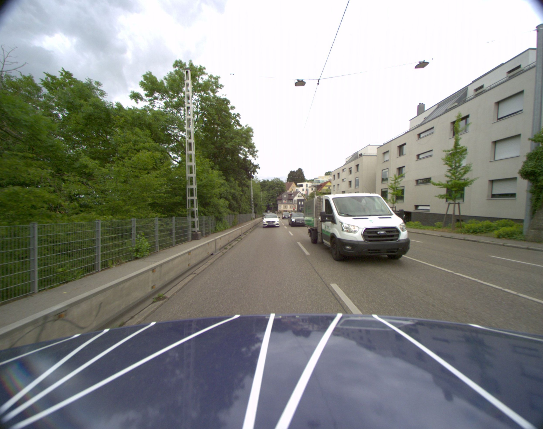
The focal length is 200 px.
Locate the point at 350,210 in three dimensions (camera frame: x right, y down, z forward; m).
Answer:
(3.29, -0.18, 8.28)

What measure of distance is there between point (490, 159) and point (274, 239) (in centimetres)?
1732

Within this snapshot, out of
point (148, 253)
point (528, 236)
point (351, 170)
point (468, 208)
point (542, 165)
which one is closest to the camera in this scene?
point (148, 253)

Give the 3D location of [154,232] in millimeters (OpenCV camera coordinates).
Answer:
(-5174, 800, 8794)

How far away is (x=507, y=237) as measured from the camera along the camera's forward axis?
989cm

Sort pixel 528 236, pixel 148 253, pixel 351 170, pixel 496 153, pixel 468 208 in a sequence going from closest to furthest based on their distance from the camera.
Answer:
pixel 148 253 < pixel 528 236 < pixel 496 153 < pixel 468 208 < pixel 351 170

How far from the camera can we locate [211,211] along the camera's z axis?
46.9 feet

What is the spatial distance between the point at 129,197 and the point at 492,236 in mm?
18525

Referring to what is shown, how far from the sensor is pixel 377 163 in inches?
1404

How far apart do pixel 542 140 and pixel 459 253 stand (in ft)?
21.6

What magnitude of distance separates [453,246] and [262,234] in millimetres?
11142

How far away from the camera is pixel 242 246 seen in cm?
1015

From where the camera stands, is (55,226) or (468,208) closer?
(55,226)

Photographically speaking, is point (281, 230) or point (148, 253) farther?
point (281, 230)

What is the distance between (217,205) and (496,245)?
15544mm

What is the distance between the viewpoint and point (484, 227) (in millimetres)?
12110

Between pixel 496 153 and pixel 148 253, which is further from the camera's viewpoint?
pixel 496 153

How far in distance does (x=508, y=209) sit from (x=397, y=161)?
14057mm

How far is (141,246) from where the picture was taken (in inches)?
245

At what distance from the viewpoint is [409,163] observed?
77.5ft

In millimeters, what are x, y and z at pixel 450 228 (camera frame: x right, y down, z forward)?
(13564, 1088, 14926)

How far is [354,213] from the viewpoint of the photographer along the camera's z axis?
8.38m

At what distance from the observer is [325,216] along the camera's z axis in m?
7.22
